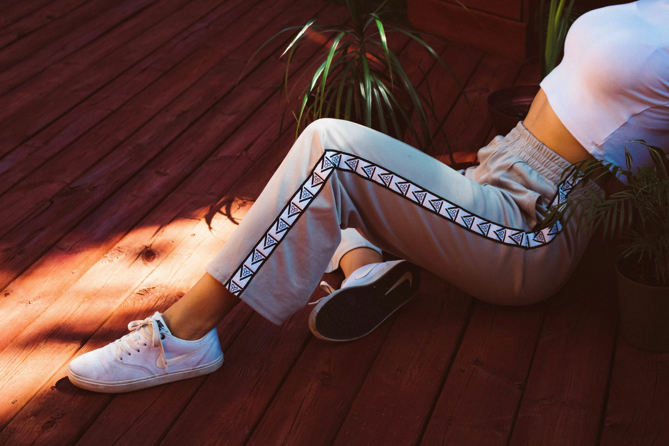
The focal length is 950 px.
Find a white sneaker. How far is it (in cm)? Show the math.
Position in the image: (146, 358)
Edge pixels: (69, 372), (219, 346)
Apparent span = sqrt((219 - 69)^2 + (372 - 346)^2) = 152 px
Real span: about 25.5 cm
Depth = focal length * real span / apparent span = 950 * 25.5 / 152 = 159.4 cm
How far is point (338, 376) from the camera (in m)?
1.619
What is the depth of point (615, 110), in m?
1.483
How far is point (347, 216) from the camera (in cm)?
151.4
